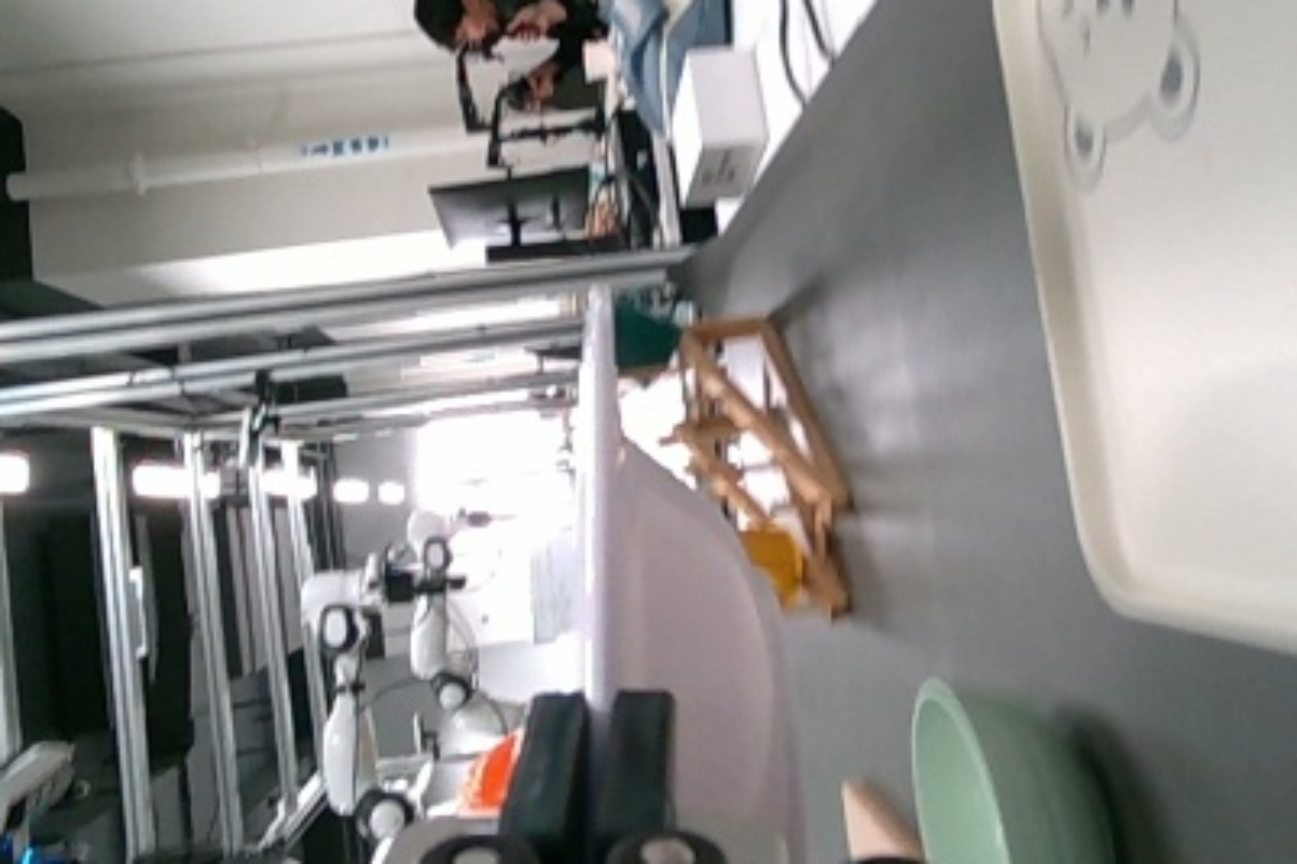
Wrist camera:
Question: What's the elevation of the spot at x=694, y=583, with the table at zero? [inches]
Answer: 7.4

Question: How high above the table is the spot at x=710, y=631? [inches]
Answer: 7.4

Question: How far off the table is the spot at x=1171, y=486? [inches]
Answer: 0.0

